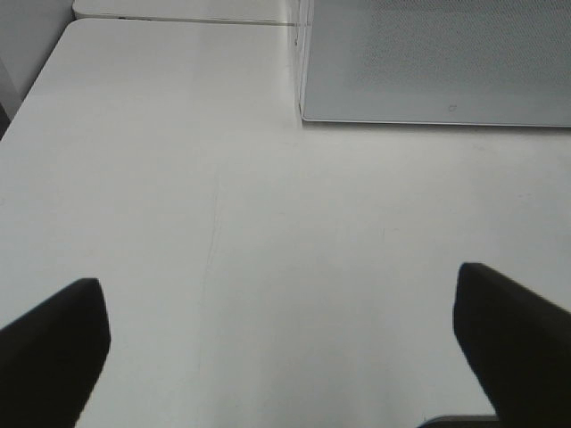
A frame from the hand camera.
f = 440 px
- distance camera pixel (283,323)
Round it.
- 38cm
- distance camera pixel (340,35)
Round it.
- 45cm
- distance camera pixel (158,230)
Round it.
- 43cm
- distance camera pixel (341,415)
Round it.
- 33cm
- distance camera pixel (202,248)
Round it.
- 42cm
- distance camera pixel (268,78)
Round it.
- 61cm
- Less than 21cm between the lens and pixel (119,248)? (Y/N)
- N
